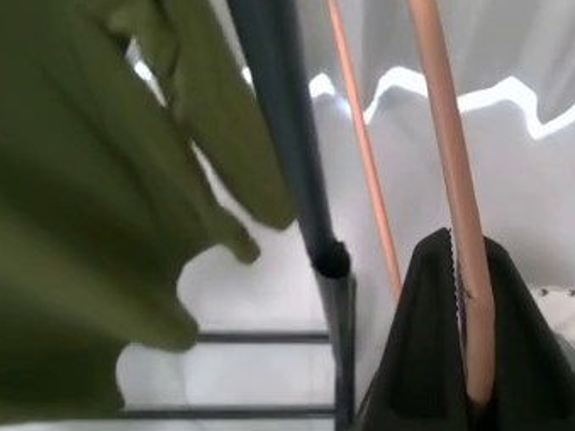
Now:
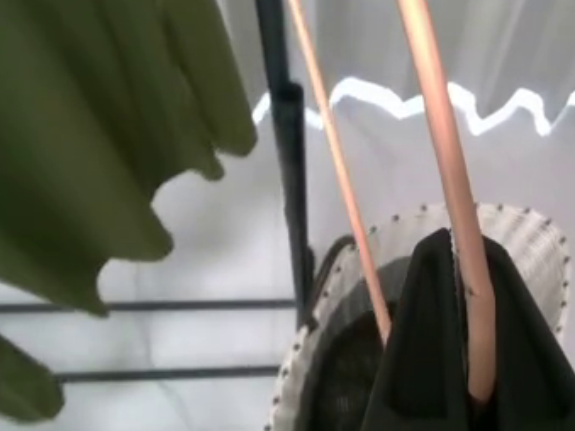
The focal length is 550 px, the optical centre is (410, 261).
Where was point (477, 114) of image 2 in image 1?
[538, 117]
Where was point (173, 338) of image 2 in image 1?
[207, 374]
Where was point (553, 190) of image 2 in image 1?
out of view
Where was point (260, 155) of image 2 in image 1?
hidden
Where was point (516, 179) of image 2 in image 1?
out of view
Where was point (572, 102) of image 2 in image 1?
out of view
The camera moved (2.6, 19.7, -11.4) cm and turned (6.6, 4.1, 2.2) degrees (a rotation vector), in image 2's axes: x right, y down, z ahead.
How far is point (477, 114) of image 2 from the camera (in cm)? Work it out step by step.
Same point in image 1: (538, 117)
Lens distortion: small
Without the rotation = (538, 117) rotated by (-6.6, -4.1, -2.2) degrees = (490, 181)
Shift in y = 181 − 114 = 67 px
Pixels from centre = 181 − 261 = -80 px
Depth = (focal length × move down − pixels from centre × move ahead) / shift = (550 × 19.7 − (-80) × (-11.4)) / 67 = (10835 − 912) / 67 = 9923 / 67 = 148.1 cm
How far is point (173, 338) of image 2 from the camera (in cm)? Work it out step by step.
Same point in image 1: (207, 374)
Lens distortion: small
Without the rotation = (207, 374) rotated by (-6.6, -4.1, -2.2) degrees = (160, 456)
Shift in y = 456 − 338 = 118 px
Pixels from centre = 456 − 261 = 195 px
Depth = (focal length × move down − pixels from centre × move ahead) / shift = (550 × 19.7 − 195 × (-11.4)) / 118 = (10835 − (-2223)) / 118 = 13058 / 118 = 110.7 cm
